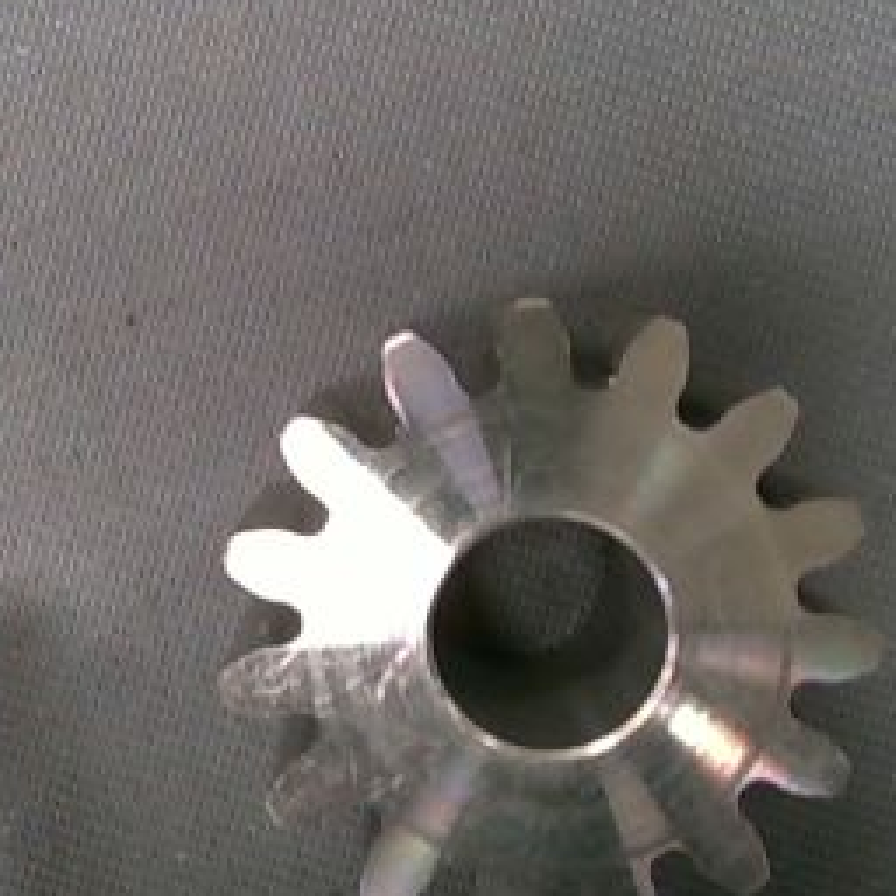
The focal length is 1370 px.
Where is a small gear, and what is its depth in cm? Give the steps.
Location: (547, 736)
Edges: (409, 333), (657, 859)
Span in the image = √((657 - 409)² + (859 - 333)²) = 582 px
Actual span ≈ 3.6 cm
Distance = focal length · actual span / span in the image = 1370 · 3.6 / 582 = 8.5 cm
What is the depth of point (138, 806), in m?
0.112
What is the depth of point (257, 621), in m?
0.097
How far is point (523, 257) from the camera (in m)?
0.109
